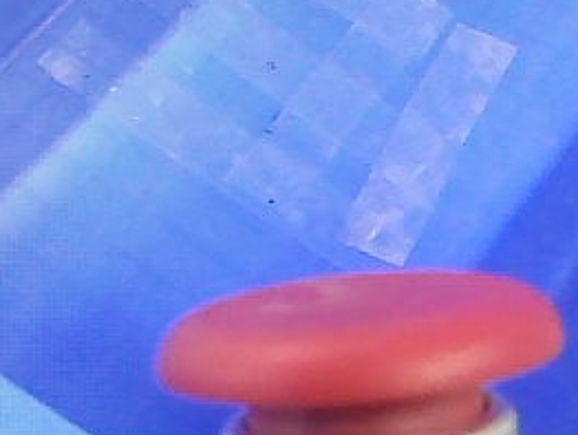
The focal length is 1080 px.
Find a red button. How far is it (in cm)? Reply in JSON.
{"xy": [347, 365], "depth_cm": 8.5}
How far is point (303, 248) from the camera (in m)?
0.441
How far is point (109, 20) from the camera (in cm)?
47.4
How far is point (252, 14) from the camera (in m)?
0.487
